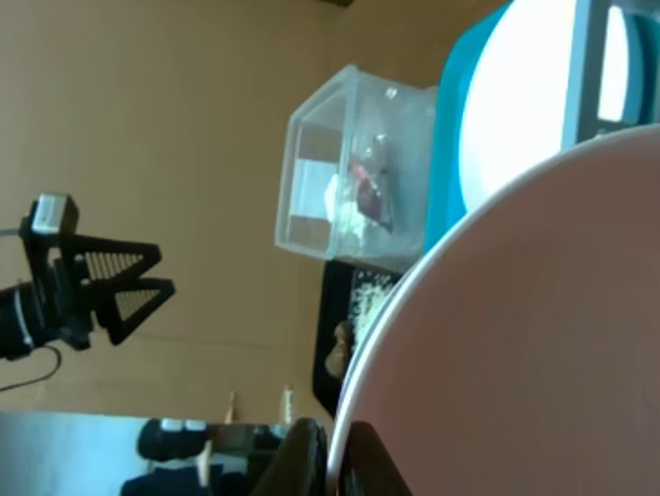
How far off is the spot at pixel <212, 232> from the spot at pixel <414, 84> in millimeters? Use a full sentence.
The 3D distance between the spot at pixel <414, 84> and the spot at pixel <212, 232> comes to 535 mm.
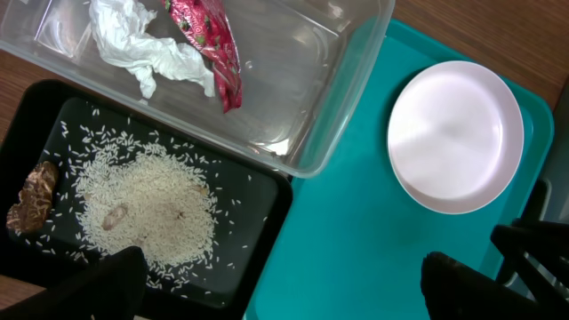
How far off is the spot at pixel <483, 152> from the spot at pixel <487, 224> in millimeters? Use a full sentence.
The 3D distance between the spot at pixel <487, 224> and the spot at pixel <483, 152> comes to 99 mm.
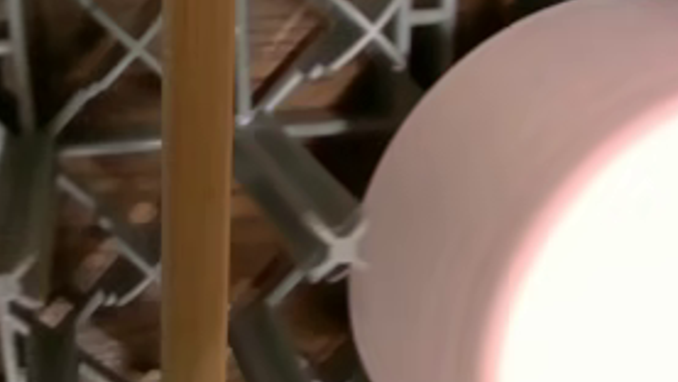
How far off is the spot at pixel <351, 157> from the spot at pixel <104, 64> in millimeters? Use a full sentence.
The 3D distance between the spot at pixel <104, 64> and the spot at pixel <351, 157> comes to 70 mm.
